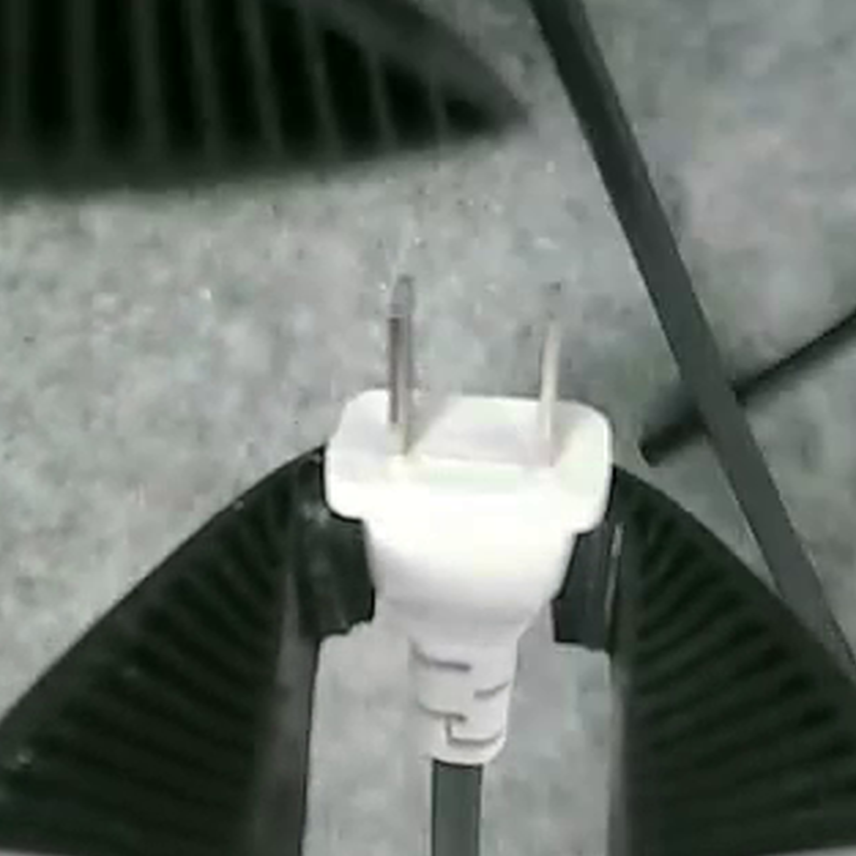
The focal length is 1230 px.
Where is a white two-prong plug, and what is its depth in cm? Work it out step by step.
Location: (471, 490)
Edge pixels: (326, 469), (564, 573)
Size in the image = sqrt((564 - 326)**2 + (573 - 469)**2) = 260 px
Actual size ~ 2.4 cm
Depth = focal length * actual size / size in the image = 1230 * 2.4 / 260 = 11.4 cm
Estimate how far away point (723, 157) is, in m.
0.16
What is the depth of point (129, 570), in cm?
16.7
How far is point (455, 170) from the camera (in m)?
0.15
